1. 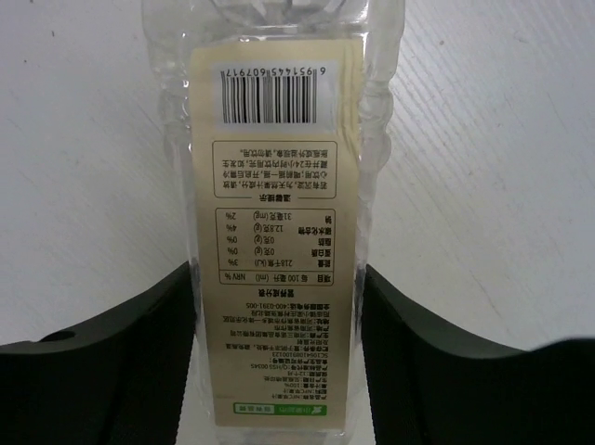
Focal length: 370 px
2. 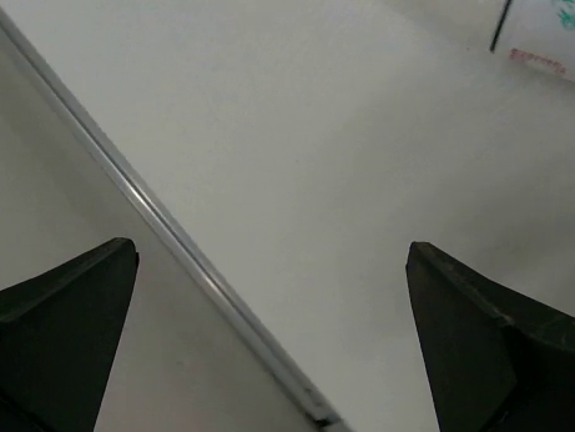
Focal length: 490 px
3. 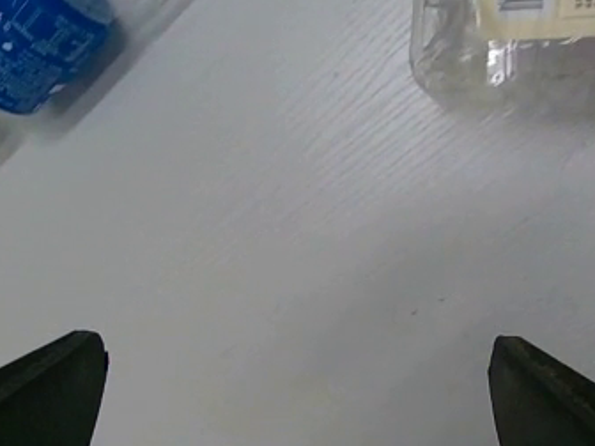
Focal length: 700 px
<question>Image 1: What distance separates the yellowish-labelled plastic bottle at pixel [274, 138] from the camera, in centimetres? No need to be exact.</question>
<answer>11 centimetres.</answer>
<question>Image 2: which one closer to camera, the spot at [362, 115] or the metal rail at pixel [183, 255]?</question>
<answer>The spot at [362, 115].</answer>
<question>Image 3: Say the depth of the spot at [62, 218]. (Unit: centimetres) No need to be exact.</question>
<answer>41 centimetres.</answer>
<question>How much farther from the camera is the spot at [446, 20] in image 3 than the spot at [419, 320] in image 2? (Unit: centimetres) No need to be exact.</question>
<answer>13 centimetres.</answer>
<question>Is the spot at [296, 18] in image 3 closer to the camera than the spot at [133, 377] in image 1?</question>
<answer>No.</answer>
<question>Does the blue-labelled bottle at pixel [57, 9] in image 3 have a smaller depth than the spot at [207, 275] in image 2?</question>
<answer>Yes.</answer>
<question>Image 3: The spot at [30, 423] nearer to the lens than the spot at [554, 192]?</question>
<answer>Yes.</answer>
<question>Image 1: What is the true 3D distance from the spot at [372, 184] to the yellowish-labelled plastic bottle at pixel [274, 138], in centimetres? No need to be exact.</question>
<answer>9 centimetres.</answer>
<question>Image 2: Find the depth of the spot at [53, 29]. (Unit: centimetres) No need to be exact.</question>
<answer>38 centimetres.</answer>
